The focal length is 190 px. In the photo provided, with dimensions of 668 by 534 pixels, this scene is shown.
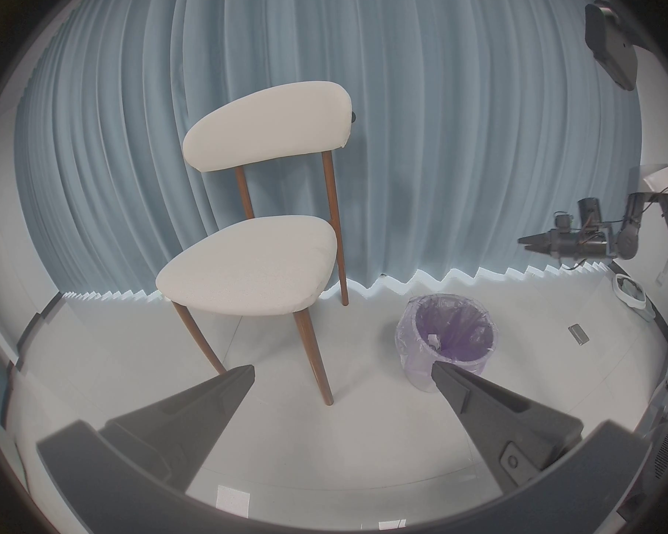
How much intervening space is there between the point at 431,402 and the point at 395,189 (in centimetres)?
74.6

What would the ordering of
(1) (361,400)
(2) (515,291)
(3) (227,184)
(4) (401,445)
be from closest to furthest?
(4) (401,445)
(1) (361,400)
(3) (227,184)
(2) (515,291)

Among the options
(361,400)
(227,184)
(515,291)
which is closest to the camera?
(361,400)

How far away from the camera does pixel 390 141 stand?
59.1 cm

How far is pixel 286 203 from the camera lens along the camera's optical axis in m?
0.73

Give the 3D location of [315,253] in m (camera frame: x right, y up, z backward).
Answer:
(-0.034, 0.025, -0.355)

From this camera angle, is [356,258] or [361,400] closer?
[361,400]

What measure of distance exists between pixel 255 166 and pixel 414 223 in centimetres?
61.3

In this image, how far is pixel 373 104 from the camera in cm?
51.3

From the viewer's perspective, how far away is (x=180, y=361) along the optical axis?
650 millimetres

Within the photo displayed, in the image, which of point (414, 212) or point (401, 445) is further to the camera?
point (414, 212)

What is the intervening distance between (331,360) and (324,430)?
0.775 ft

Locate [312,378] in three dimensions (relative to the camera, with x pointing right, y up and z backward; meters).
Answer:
(-0.075, -0.370, -0.576)

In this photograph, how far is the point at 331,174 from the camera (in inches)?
20.62

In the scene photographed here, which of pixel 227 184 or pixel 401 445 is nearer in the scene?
pixel 401 445

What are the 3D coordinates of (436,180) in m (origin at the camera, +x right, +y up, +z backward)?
(0.402, 0.347, -0.662)

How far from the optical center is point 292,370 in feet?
1.97

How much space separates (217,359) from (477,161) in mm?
1177

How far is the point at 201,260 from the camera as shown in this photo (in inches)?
14.46

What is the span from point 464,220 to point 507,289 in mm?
479

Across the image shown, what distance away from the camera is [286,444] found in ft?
1.31

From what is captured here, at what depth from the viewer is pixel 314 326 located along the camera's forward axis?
2.497ft

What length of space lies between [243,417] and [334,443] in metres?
0.29
